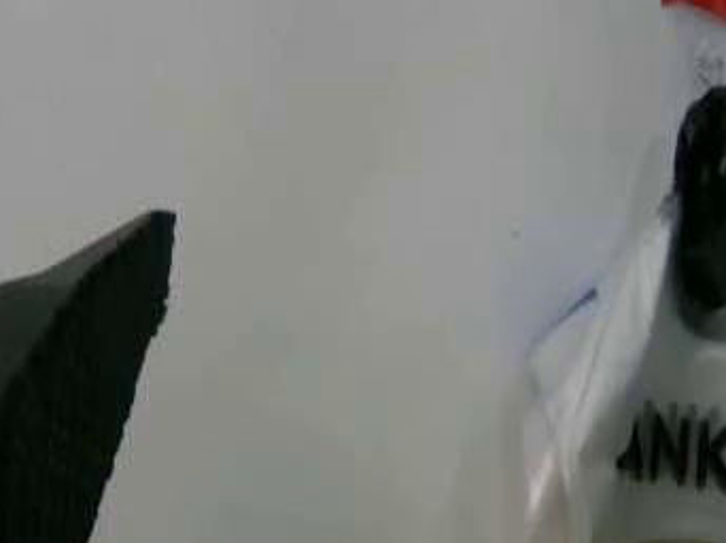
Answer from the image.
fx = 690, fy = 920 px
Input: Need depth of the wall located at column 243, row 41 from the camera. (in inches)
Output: 17.7 inches
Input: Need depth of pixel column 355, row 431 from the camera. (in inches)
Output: 18.3 inches
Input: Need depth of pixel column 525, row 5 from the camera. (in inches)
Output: 18.2 inches
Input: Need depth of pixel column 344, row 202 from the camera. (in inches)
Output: 18.1 inches
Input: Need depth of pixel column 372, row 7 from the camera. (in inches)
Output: 17.9 inches
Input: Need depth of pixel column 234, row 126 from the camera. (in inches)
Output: 17.8 inches
